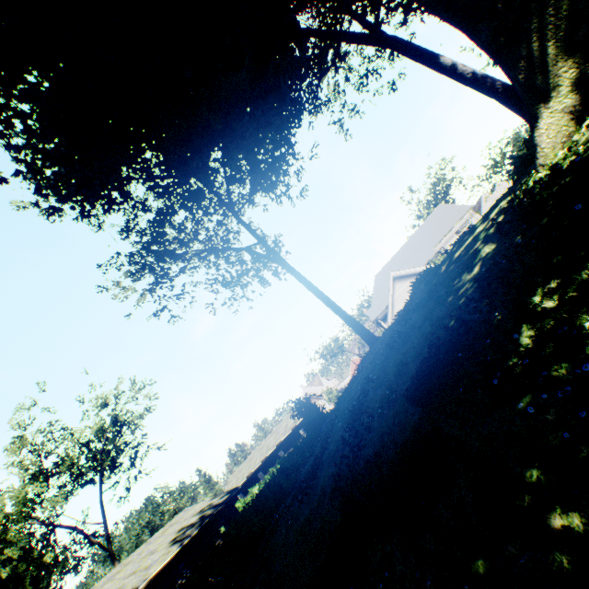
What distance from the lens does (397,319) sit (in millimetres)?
11352

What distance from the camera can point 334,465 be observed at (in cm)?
825

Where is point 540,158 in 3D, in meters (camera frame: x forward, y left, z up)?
(6.50, -5.43, 2.99)

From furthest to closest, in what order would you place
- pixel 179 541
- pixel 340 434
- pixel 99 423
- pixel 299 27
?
1. pixel 99 423
2. pixel 179 541
3. pixel 299 27
4. pixel 340 434

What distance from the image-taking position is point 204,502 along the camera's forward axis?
2758 cm

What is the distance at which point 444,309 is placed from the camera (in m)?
7.20

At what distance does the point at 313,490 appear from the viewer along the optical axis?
9109 mm

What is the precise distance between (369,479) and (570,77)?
373 inches

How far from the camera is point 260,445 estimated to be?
168 ft

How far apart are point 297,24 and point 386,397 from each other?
19.0 meters

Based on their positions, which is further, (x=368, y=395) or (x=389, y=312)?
(x=389, y=312)

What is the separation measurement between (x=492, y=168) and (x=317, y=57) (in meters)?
62.8

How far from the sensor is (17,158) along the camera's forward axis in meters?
13.8

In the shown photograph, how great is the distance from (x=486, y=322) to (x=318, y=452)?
9.02 metres

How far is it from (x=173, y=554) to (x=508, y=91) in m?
30.5

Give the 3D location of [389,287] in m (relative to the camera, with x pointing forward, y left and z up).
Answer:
(33.84, -10.95, 0.79)

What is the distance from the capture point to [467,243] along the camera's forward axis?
8344mm

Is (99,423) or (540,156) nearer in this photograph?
(540,156)

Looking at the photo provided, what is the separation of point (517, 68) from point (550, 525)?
8829mm

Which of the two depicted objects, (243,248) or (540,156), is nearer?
(540,156)

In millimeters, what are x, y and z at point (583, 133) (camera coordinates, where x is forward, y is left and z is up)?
(5871, -5752, 3202)

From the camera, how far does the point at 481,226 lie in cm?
807

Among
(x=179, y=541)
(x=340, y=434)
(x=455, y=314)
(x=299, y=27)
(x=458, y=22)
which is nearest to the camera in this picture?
(x=455, y=314)
